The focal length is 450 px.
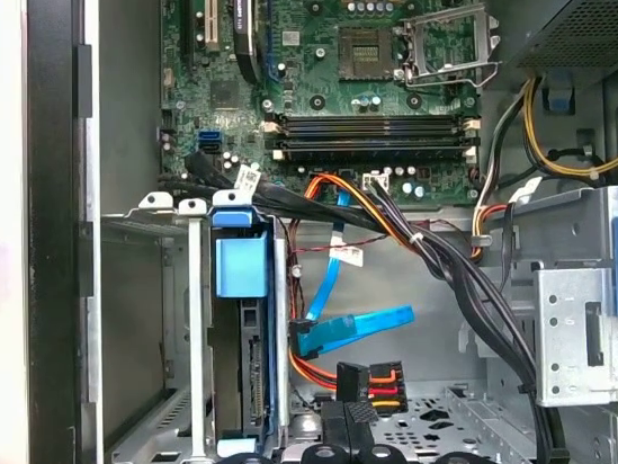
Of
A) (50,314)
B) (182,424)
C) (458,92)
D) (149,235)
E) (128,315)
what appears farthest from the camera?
(458,92)

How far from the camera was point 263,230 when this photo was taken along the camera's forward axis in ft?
0.706

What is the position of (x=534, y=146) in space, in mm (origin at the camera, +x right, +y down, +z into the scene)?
(160, -61, 316)

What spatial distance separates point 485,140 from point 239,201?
0.236 m

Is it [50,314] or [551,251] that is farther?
[551,251]

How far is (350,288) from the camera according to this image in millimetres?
356

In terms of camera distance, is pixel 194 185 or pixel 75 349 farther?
pixel 194 185

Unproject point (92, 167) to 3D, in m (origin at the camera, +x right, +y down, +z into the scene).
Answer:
(-0.092, -0.027, 0.192)

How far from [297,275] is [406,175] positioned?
12.4cm

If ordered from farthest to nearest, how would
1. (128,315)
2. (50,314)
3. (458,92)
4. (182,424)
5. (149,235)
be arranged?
(458,92) → (149,235) → (128,315) → (182,424) → (50,314)

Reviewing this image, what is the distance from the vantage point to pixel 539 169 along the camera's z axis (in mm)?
318

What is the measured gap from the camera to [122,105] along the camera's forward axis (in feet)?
0.893

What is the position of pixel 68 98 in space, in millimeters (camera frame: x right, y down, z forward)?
(-100, -55, 187)

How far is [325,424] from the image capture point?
0.478ft

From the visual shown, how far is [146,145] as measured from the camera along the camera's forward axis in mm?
313

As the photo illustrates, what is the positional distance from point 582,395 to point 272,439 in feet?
0.456

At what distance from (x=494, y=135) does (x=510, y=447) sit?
223mm

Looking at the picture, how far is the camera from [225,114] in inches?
13.66

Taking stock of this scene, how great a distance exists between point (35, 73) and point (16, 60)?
23.1 cm

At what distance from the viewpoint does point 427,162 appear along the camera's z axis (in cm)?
34.1

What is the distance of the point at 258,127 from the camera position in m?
0.347

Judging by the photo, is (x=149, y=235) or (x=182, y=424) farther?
(x=149, y=235)

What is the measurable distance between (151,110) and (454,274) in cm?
23.7
